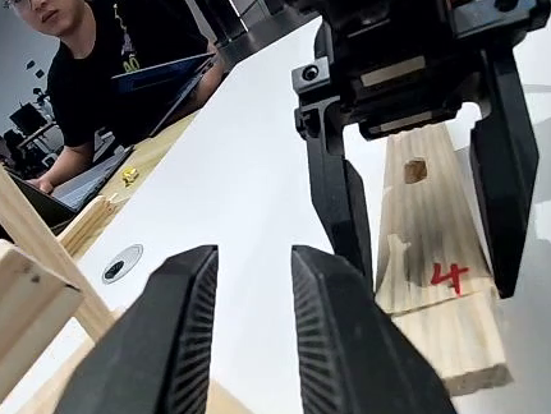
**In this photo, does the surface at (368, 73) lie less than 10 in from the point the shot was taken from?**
yes

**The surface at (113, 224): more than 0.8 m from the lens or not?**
no

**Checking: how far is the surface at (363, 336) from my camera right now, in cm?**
6

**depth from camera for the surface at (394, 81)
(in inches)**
6

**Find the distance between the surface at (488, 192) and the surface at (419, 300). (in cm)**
4

